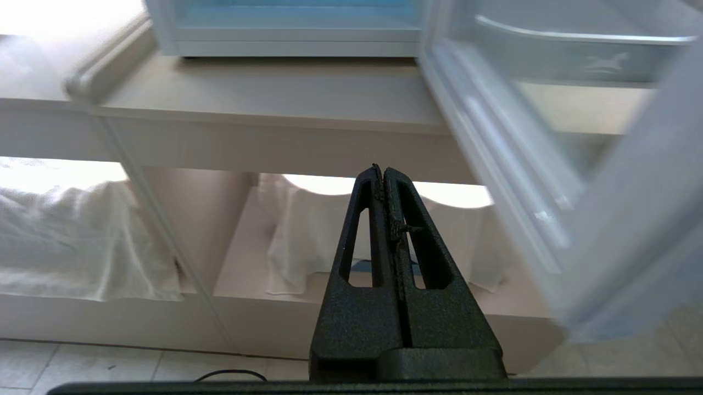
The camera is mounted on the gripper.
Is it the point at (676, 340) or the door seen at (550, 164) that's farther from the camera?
point at (676, 340)

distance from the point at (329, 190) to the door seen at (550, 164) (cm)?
46

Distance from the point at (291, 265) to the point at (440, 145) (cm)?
48

